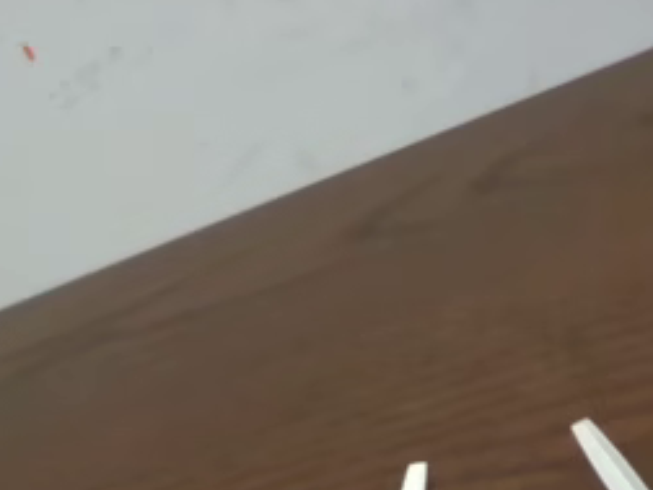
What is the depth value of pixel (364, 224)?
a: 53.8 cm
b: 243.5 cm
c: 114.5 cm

a: 53.8 cm

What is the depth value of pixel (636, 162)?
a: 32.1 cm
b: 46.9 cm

b: 46.9 cm

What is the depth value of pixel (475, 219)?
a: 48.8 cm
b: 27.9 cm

a: 48.8 cm

